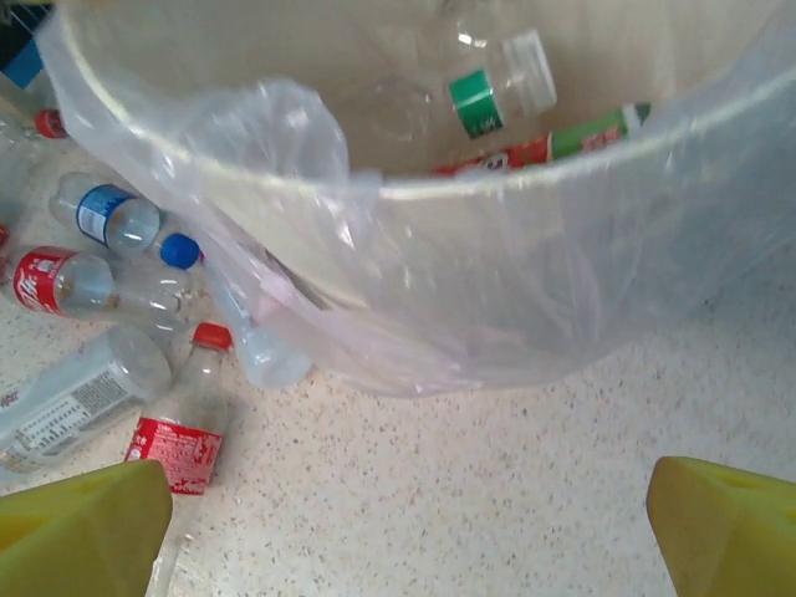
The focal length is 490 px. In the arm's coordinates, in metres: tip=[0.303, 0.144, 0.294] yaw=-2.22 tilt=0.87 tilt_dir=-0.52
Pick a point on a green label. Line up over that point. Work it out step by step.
Green label: at (485, 100)
Spot straight below the gripper: (467, 504)
Offset right in the picture ≈ 0.029 m
Offset up in the picture ≈ 0.192 m
Picture right, in the arm's axes = (cos(yaw), sin(yaw)) = (cos(-2.22), sin(-2.22)) = (-0.605, -0.797)
Picture up, in the arm's axes = (-sin(yaw), cos(yaw)) = (0.797, -0.605)
Move = offset right · picture right + offset up · picture up = 0.029 · (-0.605, -0.797) + 0.192 · (0.797, -0.605) = (0.135, -0.139) m
Target = tip + move = (0.303, 0.144) + (0.135, -0.139) = (0.438, 0.005) m
Length of the move = √(0.135² + (-0.139)²) = 0.194 m
Lined up already (within 0.02 m)? 0.194 ≥ 0.02, so no
